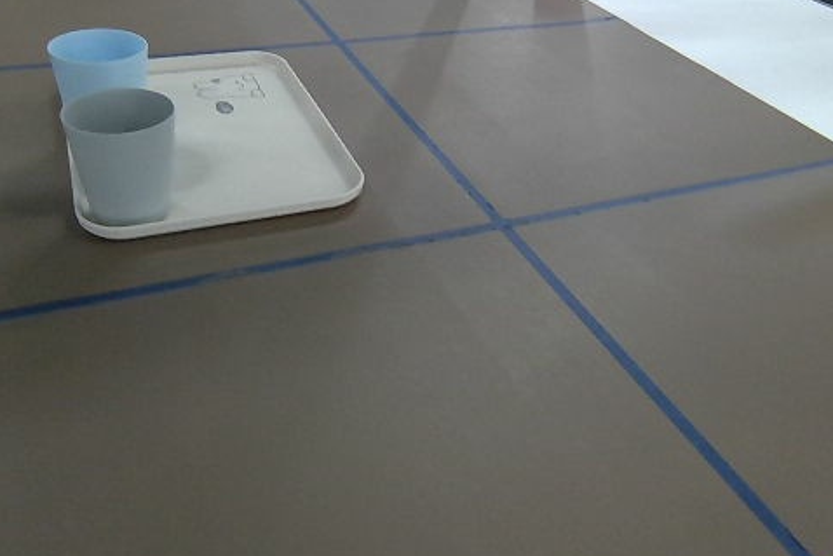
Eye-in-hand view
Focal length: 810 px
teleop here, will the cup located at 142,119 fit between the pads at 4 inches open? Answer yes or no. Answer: yes
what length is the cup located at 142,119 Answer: 3.9 inches
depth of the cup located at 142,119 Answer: 23.6 inches
